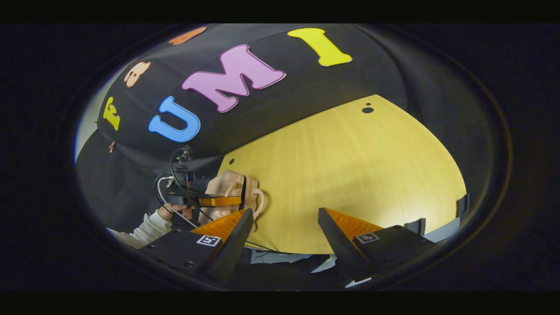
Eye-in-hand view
closer to camera: the suitcase @ [228, 184] or the surface at [294, 127]? -> Comparing how far the suitcase @ [228, 184] and the surface at [294, 127] are from the camera, the nearer is the suitcase @ [228, 184].
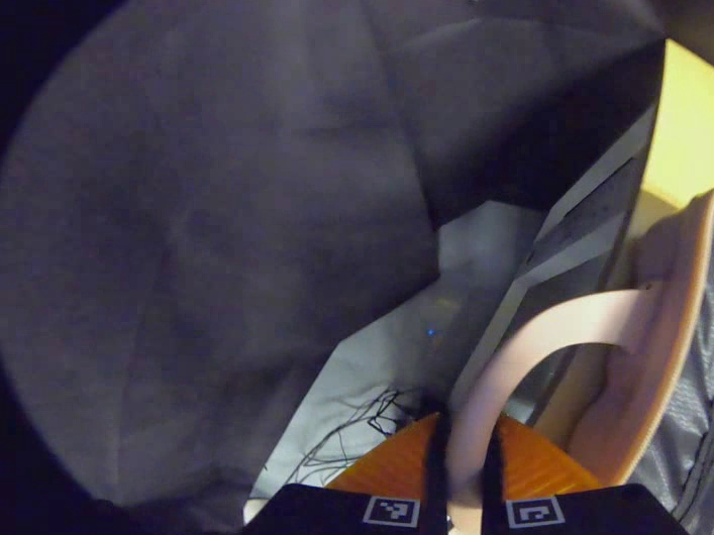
closer to camera: the surface at [522, 67] or the handle @ [529, 346]? -> Comparing how far the surface at [522, 67] and the handle @ [529, 346] are from the camera, the nearer is the handle @ [529, 346].
